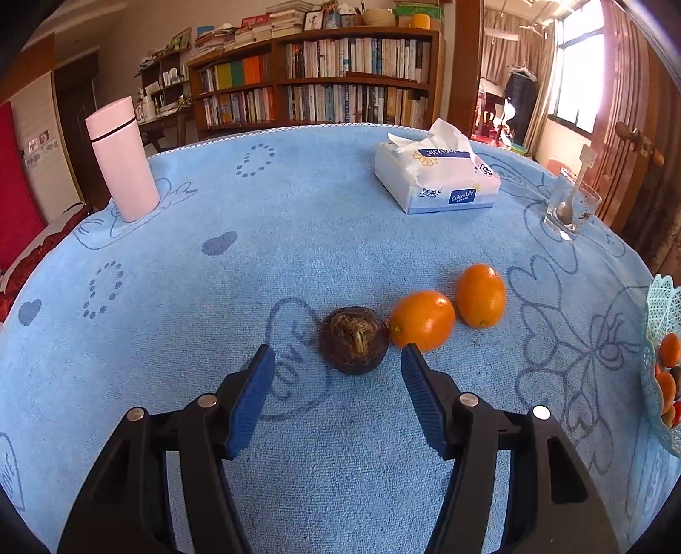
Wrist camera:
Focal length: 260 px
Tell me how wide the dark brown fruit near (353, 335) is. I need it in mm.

39 millimeters

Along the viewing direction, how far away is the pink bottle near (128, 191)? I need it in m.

0.233 meters

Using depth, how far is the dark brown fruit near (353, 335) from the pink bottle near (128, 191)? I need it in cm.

31.6 centimeters

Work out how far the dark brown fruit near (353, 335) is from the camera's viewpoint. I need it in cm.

13.4 centimeters

